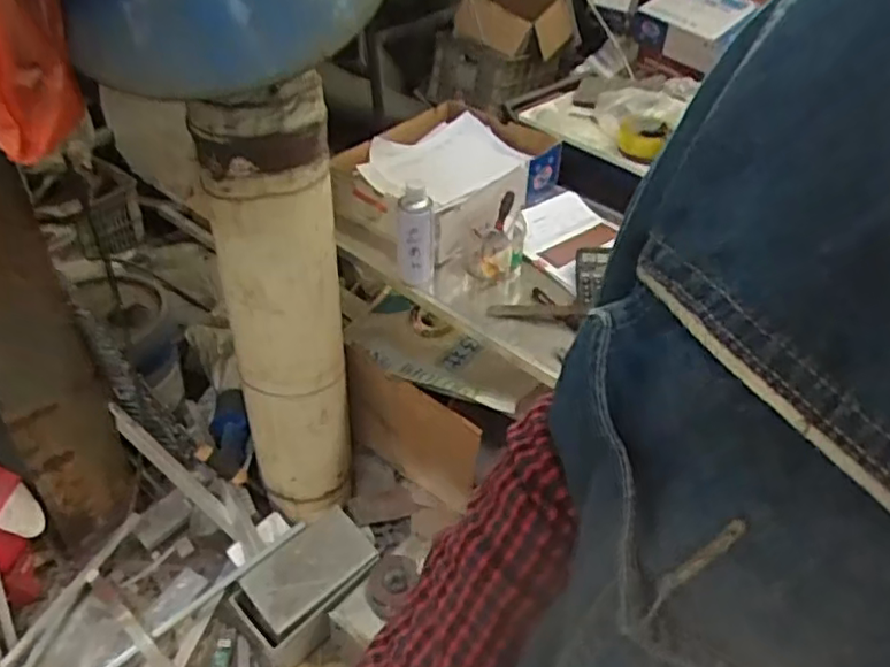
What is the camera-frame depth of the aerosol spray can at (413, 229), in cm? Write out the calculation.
Edges: (416, 183), (415, 287)
Real size across the view ≈ 18.5 cm
Size in the image = √((416 − 415)² + (287 − 183)²) = 104 px
Focal length ≈ 740 px
Distance from the camera = focal length × real size / size in the image = 740 × 18.5 / 104 = 131.6 cm
